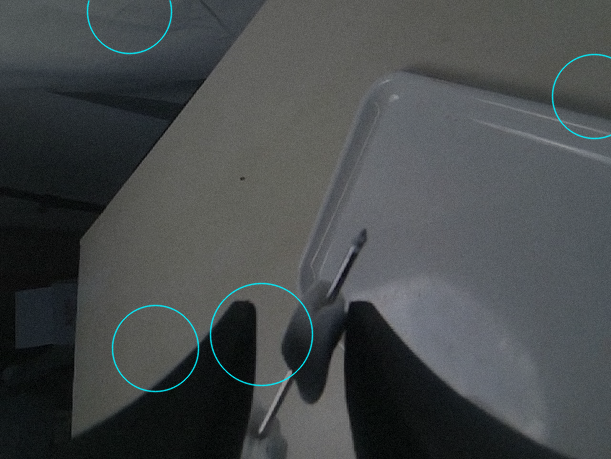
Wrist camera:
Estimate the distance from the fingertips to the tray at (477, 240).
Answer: 0.184 metres
